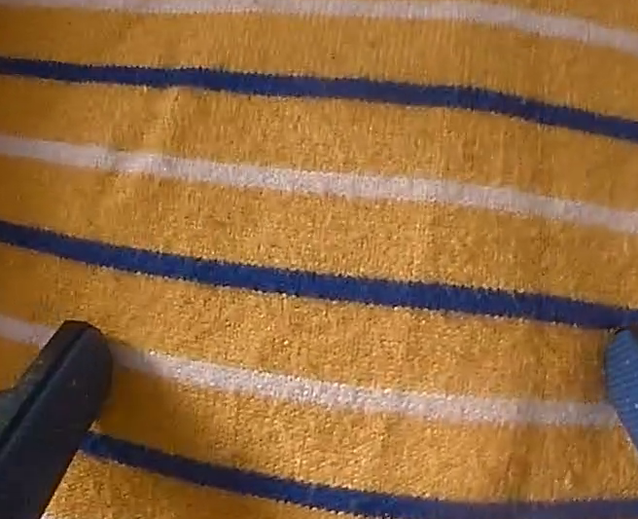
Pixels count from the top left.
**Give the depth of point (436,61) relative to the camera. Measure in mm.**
115 mm

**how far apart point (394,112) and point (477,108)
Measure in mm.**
17 mm

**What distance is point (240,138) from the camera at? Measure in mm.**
118 mm

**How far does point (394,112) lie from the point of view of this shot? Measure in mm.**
114 mm

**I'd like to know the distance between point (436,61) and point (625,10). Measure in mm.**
47 mm

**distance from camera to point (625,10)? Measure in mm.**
113 mm

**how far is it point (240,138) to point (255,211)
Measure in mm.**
16 mm

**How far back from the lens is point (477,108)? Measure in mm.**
113 mm

